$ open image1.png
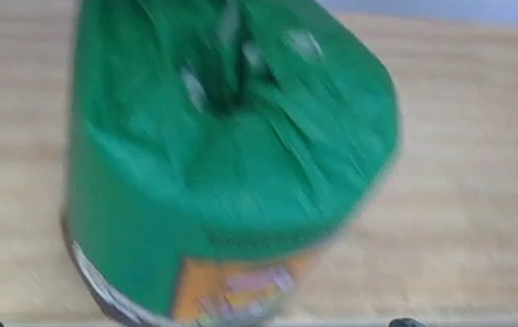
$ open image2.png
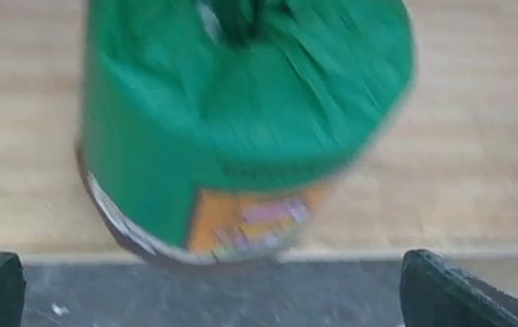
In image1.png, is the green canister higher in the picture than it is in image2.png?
no
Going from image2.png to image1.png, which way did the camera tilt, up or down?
up
